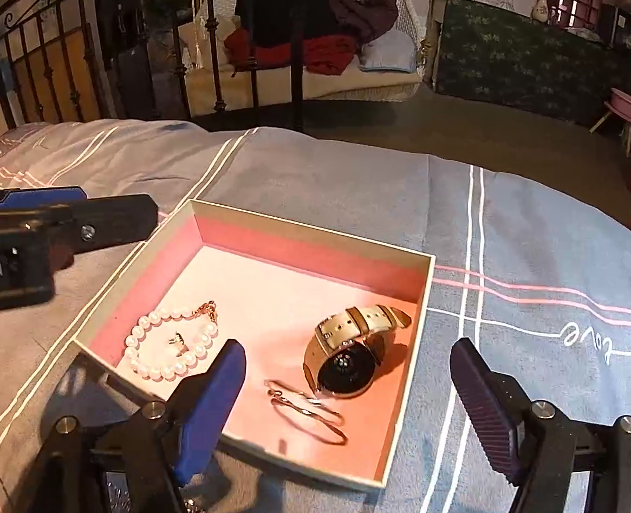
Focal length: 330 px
- more remote of the point at column 455, row 257 and the point at column 401, row 333: the point at column 455, row 257
- nearer item, the point at column 472, row 87 vs the point at column 385, row 440: the point at column 385, row 440
- viewer distance to the point at column 282, row 60: 124.0 cm
- estimated depth of the point at column 347, row 402: 19.3 cm
- distance from camera to the point at column 560, row 120: 190.1 cm
